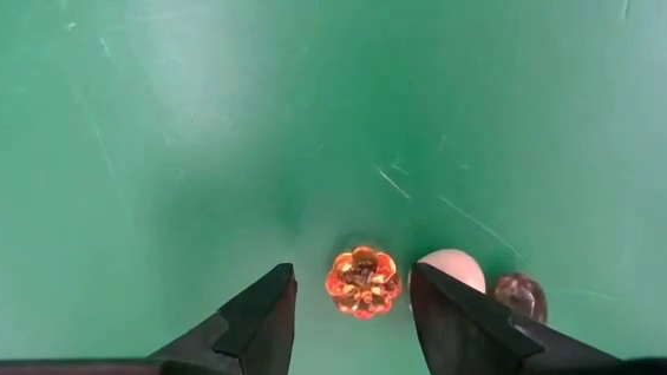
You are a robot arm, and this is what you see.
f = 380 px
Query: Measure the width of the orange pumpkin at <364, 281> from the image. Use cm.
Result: 2.4
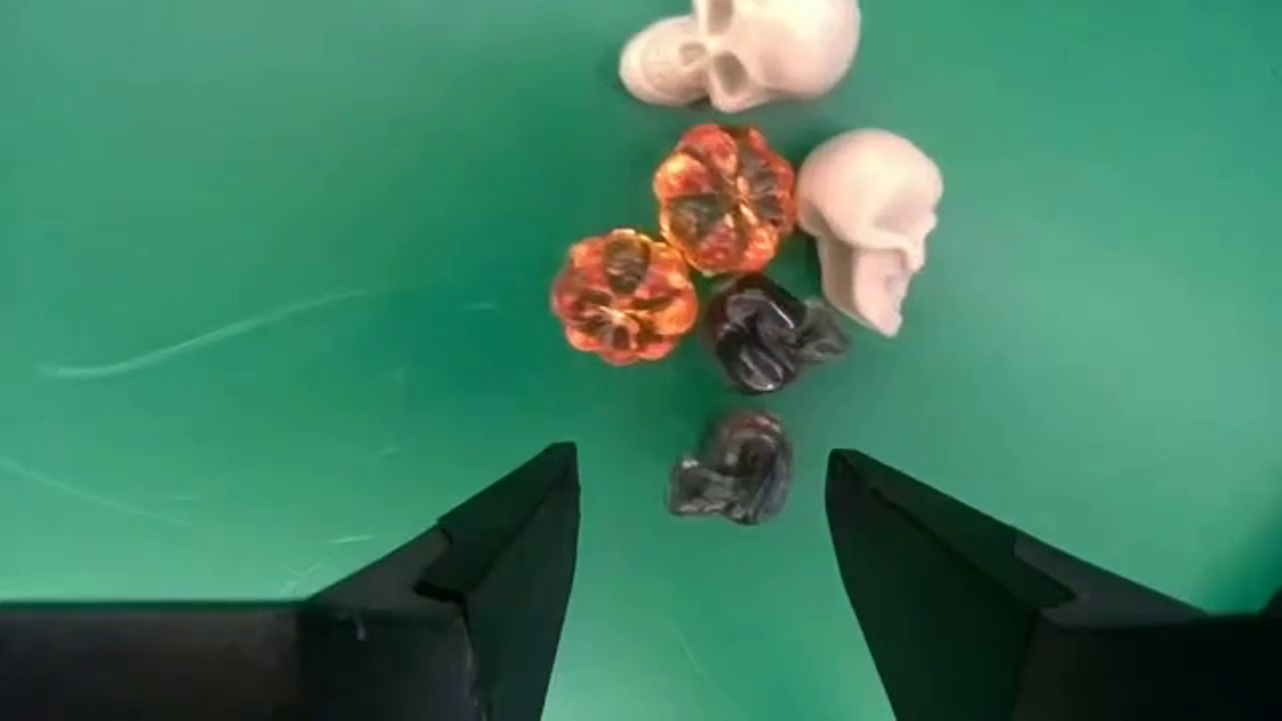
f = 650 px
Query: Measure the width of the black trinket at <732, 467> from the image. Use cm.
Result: 1.9
